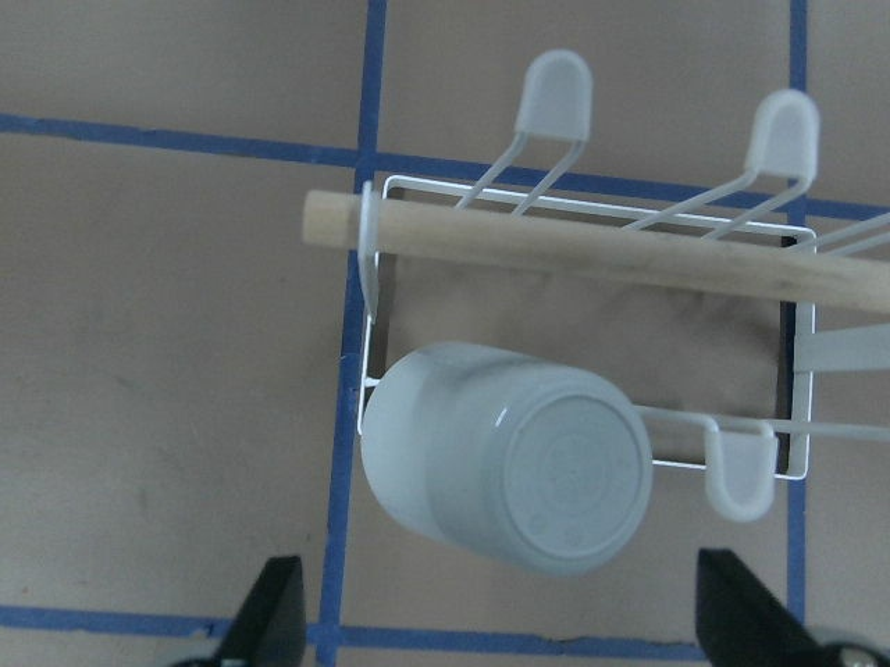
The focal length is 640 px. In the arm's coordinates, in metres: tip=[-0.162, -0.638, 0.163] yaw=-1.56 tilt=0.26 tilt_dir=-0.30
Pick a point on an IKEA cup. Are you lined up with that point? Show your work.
IKEA cup: at (508, 459)
Going straight down, the gripper lands at: (488, 560)
Error right in the image ≈ 0.004 m
Error up in the image ≈ 0.027 m
Image right, in the arm's axes = (cos(yaw), sin(yaw)) = (cos(-1.56), sin(-1.56)) = (0.011, -1.000)
Image up, in the arm's axes = (-sin(yaw), cos(yaw)) = (1.000, 0.011)
Move = error right × image right + error up × image up = 0.004 × (0.011, -1.000) + 0.027 × (1.000, 0.011) = (0.027, -0.004) m
New position = tip + move = (-0.162, -0.638) + (0.027, -0.004) = (-0.135, -0.642) m
Distance to move = √(0.027² + (-0.004)²) = 0.027 m
Lined up (within 0.02 m)? 0.027 ≥ 0.02, so no
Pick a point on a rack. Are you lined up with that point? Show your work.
Rack: at (581, 207)
Going straight down, the gripper lands at: (488, 560)
Error right in the image ≈ 0.072 m
Error up in the image ≈ 0.148 m
Image right, in the arm's axes = (cos(yaw), sin(yaw)) = (cos(-1.56), sin(-1.56)) = (0.011, -1.000)
Image up, in the arm's axes = (-sin(yaw), cos(yaw)) = (1.000, 0.011)
Move = error right × image right + error up × image up = 0.072 × (0.011, -1.000) + 0.148 × (1.000, 0.011) = (0.149, -0.070) m
New position = tip + move = (-0.162, -0.638) + (0.149, -0.070) = (-0.013, -0.708) m
Distance to move = √(0.149² + (-0.070)²) = 0.165 m
Lined up (within 0.02 m)? 0.165 ≥ 0.02, so no
